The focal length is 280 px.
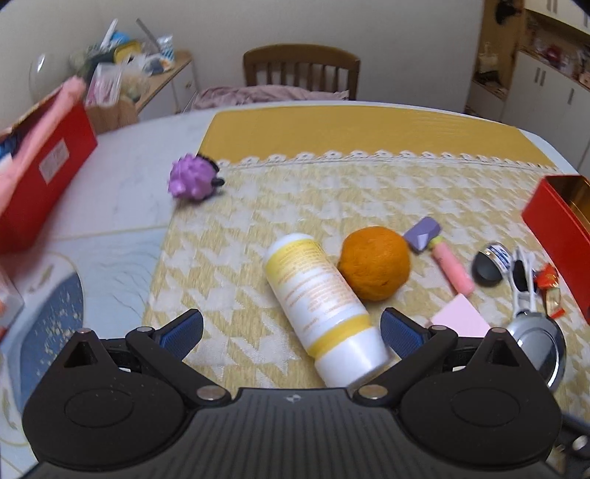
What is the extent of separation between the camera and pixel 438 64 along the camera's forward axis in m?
0.925

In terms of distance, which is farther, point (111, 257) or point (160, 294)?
point (111, 257)

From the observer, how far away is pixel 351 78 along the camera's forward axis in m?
0.808

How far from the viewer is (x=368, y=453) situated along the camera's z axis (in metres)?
0.041

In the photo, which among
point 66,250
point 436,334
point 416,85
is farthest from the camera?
point 416,85

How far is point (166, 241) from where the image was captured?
24.7 centimetres

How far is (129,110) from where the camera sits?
0.445 m

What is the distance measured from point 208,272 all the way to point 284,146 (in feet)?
0.683

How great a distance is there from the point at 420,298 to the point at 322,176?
172mm

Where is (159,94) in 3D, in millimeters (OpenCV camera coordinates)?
(-344, -389, 574)

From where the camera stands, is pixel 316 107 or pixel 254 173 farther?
pixel 316 107

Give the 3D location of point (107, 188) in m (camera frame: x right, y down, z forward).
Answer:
(-0.261, -0.081, 0.321)

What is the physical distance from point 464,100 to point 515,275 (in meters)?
1.332

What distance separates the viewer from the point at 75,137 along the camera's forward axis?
343mm

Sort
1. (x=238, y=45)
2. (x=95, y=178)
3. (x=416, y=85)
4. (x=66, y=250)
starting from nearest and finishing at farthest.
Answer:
1. (x=66, y=250)
2. (x=95, y=178)
3. (x=238, y=45)
4. (x=416, y=85)

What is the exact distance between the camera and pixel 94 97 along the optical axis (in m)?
0.372

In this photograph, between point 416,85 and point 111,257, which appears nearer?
point 111,257

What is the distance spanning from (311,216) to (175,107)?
2.275 ft

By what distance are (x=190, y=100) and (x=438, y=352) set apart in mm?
1023

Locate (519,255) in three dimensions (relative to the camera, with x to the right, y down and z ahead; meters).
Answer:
(0.231, 0.010, 0.209)

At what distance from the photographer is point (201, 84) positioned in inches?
37.21

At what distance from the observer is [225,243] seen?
0.803 feet

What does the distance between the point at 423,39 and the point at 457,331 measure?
124.1cm
